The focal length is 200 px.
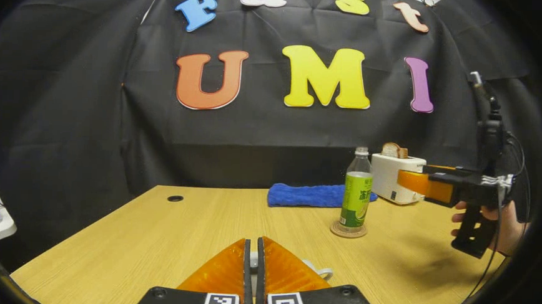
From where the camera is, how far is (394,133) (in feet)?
2.326

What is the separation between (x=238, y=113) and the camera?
2.315ft

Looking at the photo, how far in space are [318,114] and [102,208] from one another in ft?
3.126

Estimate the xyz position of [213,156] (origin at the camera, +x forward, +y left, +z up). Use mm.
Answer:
(704, 210, -16)

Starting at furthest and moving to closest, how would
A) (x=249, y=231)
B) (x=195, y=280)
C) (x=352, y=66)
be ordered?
(x=352, y=66)
(x=249, y=231)
(x=195, y=280)

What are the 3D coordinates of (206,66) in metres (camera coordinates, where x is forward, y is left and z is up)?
(0.719, 0.256, 0.404)

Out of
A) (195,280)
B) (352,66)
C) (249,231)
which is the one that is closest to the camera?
(195,280)

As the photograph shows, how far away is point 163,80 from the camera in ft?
2.339

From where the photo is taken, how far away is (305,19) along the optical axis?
27.13 inches

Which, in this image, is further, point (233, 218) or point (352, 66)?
point (352, 66)

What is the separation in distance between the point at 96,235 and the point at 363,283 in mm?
498

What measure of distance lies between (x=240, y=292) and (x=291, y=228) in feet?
1.172

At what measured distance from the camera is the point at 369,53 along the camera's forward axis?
0.682 metres

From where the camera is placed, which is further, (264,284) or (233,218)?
(233,218)

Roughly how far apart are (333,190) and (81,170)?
913mm

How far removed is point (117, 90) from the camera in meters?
0.641

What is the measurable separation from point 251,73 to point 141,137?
21.64 inches

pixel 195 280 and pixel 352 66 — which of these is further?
pixel 352 66

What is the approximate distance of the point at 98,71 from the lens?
0.525 meters

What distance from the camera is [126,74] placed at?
0.681 m

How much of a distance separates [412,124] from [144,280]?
3.304 feet

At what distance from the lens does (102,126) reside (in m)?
0.583

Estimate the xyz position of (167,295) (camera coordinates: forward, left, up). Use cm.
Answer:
(5.6, 4.3, -7.1)
